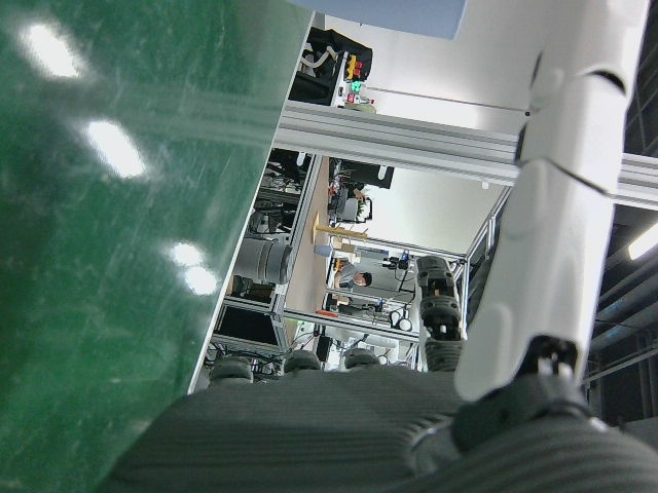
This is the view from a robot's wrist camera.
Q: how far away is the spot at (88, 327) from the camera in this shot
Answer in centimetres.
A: 13.3 cm.
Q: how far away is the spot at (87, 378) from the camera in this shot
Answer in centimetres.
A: 13.9 cm.
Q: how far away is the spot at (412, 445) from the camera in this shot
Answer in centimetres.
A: 7.6 cm.
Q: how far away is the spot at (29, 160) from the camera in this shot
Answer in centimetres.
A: 9.3 cm.
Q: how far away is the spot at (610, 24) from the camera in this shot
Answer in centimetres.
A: 7.9 cm.
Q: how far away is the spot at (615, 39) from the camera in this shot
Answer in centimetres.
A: 7.8 cm.
